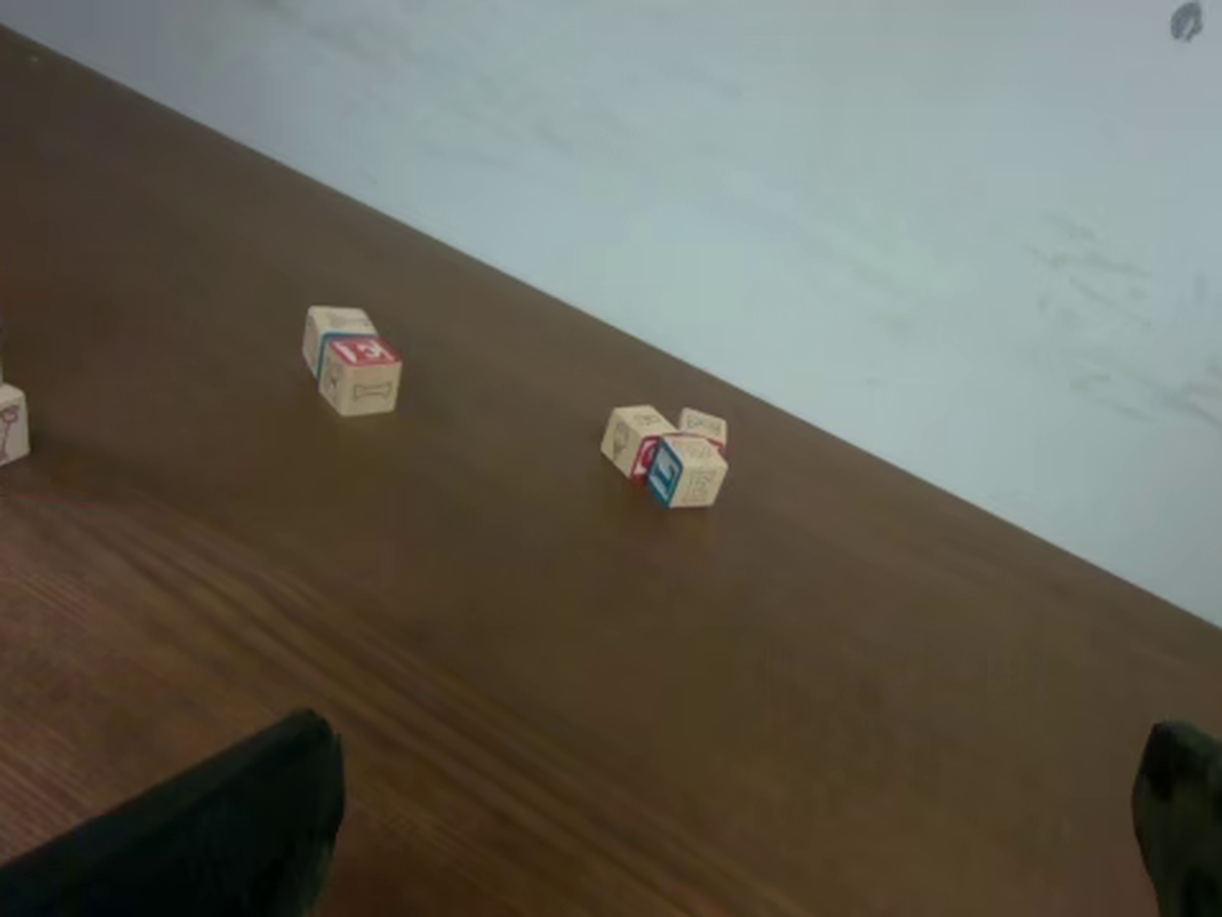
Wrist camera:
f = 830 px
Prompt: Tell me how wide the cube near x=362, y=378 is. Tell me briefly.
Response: The physical width of the cube near x=362, y=378 comes out to 3.9 centimeters.

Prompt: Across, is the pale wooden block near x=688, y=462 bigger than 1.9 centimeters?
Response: yes

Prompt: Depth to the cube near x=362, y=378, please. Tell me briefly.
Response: The cube near x=362, y=378 lies at roughly 42.9 centimeters from the camera.

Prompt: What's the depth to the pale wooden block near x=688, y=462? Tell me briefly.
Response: The range from the camera to the pale wooden block near x=688, y=462 is 45.9 centimeters.

